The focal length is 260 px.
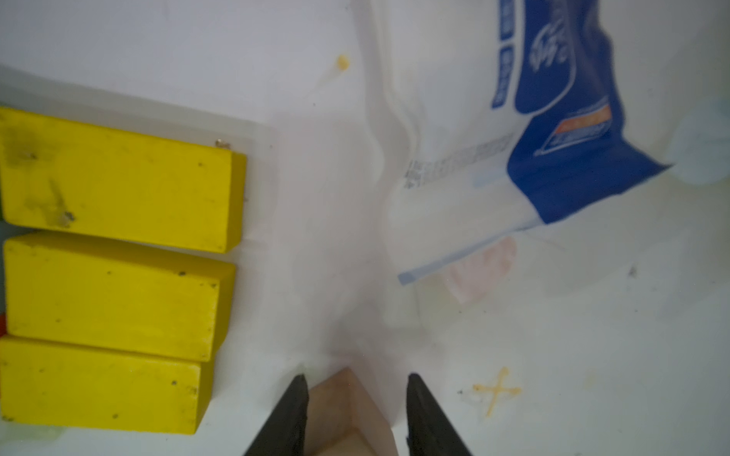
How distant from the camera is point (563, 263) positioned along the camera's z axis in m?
0.120

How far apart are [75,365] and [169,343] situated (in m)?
0.031

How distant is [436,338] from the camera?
0.119 metres

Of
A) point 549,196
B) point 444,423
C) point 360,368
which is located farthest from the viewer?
point 360,368

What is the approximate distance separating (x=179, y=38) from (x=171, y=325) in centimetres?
8.7

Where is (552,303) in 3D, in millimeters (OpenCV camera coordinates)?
(88, 33, 124)

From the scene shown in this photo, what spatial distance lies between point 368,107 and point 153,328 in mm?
103

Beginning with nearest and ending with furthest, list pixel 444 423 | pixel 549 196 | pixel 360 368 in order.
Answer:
pixel 444 423
pixel 549 196
pixel 360 368

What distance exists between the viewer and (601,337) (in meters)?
0.132

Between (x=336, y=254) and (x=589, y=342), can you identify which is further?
(x=589, y=342)

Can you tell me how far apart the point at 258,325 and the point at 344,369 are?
0.042 meters

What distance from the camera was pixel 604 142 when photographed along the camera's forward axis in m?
0.091

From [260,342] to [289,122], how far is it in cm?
8.3

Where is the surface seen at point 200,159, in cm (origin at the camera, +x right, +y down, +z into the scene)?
(-5.0, -1.9, 7.8)

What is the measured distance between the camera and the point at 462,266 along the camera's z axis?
114mm

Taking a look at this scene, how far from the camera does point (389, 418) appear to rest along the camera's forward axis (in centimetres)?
12.4

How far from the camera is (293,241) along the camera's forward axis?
10.0 centimetres

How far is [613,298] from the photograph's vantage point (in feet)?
0.420

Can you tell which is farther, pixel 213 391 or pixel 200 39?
pixel 213 391

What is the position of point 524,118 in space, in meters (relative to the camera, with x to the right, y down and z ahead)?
(0.045, -0.029, 0.077)

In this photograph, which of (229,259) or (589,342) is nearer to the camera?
(229,259)

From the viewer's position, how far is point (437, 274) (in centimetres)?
11.2
